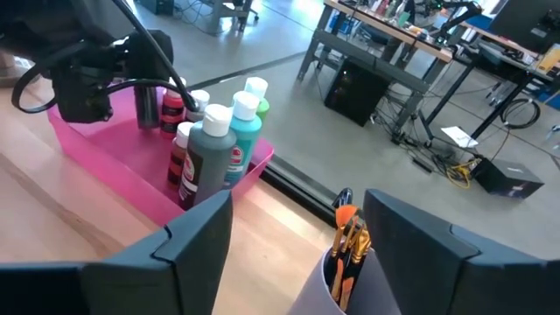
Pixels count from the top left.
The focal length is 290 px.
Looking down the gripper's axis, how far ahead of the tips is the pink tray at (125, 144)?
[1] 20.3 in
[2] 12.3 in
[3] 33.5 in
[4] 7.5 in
[2] 12.3 in

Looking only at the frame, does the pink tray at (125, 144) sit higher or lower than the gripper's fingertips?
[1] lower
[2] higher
[2] higher

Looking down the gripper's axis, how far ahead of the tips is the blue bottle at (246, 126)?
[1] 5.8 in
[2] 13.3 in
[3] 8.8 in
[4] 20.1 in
[3] 8.8 in

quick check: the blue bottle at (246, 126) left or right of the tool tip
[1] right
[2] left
[2] left

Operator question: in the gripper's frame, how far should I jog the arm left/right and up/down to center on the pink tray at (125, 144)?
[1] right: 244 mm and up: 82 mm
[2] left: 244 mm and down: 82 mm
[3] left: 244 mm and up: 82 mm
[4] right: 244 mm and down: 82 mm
[2] left: 244 mm and down: 82 mm

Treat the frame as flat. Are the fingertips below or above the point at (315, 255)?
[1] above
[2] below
[1] above

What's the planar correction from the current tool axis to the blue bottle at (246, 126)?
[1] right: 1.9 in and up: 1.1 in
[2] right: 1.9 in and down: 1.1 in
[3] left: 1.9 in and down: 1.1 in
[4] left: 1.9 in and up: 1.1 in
[3] left: 1.9 in and down: 1.1 in

